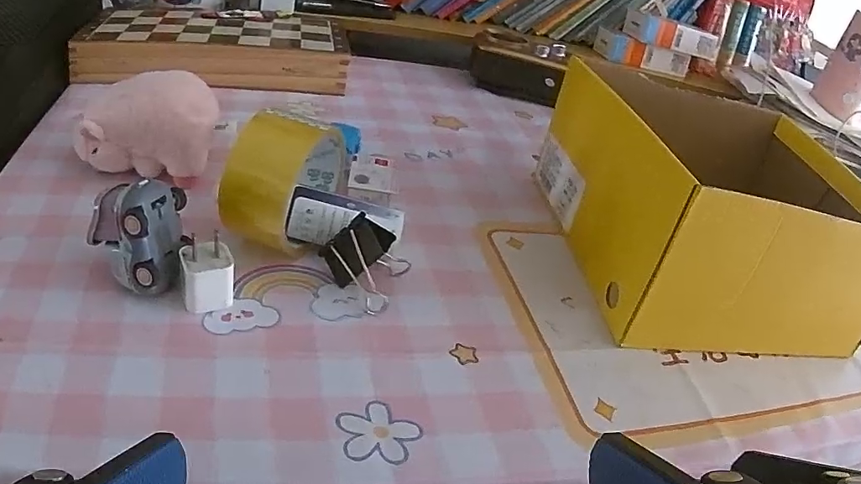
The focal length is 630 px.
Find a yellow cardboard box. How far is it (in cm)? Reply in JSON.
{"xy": [712, 226], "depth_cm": 31.6}
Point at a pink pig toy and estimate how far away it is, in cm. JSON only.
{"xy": [148, 123], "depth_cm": 39.9}
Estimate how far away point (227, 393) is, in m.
0.298
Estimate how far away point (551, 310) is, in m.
0.393
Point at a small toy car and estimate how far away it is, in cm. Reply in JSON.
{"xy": [135, 218], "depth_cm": 30.5}
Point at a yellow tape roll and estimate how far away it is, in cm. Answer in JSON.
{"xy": [279, 153], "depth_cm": 33.6}
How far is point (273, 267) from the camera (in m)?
0.380
